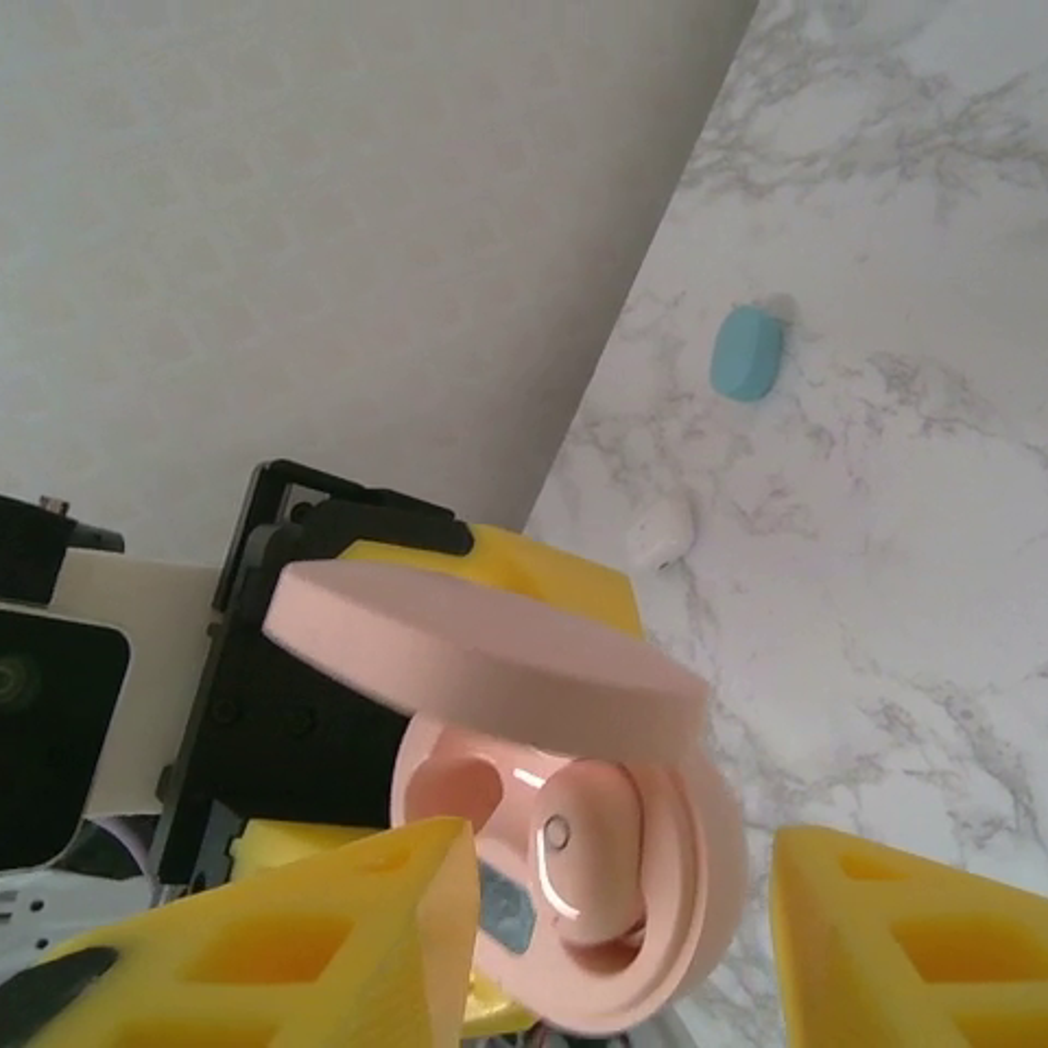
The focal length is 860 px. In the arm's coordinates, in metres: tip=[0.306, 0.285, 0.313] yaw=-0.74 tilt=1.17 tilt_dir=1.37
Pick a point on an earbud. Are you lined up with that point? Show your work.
Earbud: pixel (577, 854)
Going straight down, the gripper lands at: (677, 851)
Gap right in the picture ≈ -0.013 m
Gap up in the picture ≈ 0.001 m
Picture right, in the arm's axes = (cos(yaw), sin(yaw)) = (cos(-0.74), sin(-0.74)) = (0.738, -0.674)
Picture up, in the arm's axes = (-sin(yaw), cos(yaw)) = (0.674, 0.738)
Move = gap right × picture right + gap up × picture up = -0.013 × (0.738, -0.674) + 0.001 × (0.674, 0.738) = (-0.009, 0.010) m
New position = tip + move = (0.306, 0.285) + (-0.009, 0.010) = (0.297, 0.295) m
Length of the move = √((-0.009)² + 0.010²) = 0.013 m
Lined up (within 0.02 m)? 0.013 < 0.02, so yes
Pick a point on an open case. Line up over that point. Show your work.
Open case: pixel (490, 645)
Going straight down, the gripper lands at: (677, 851)
Gap right in the picture ≈ 0.006 m, ignoring height (the point only appears left of the landing spot because of the viewpoint)
Gap up in the picture ≈ 0.017 m
Picture right, in the arm's axes = (cos(yaw), sin(yaw)) = (cos(-0.74), sin(-0.74)) = (0.738, -0.674)
Picture up, in the arm's axes = (-sin(yaw), cos(yaw)) = (0.674, 0.738)
Move = gap right × picture right + gap up × picture up = 0.006 × (0.738, -0.674) + 0.017 × (0.674, 0.738) = (0.016, 0.009) m
New position = tip + move = (0.306, 0.285) + (0.016, 0.009) = (0.322, 0.294) m
Length of the move = √(0.016² + 0.009²) = 0.018 m
Lined up to begin with (within 0.02 m)? 0.018 < 0.02, so yes
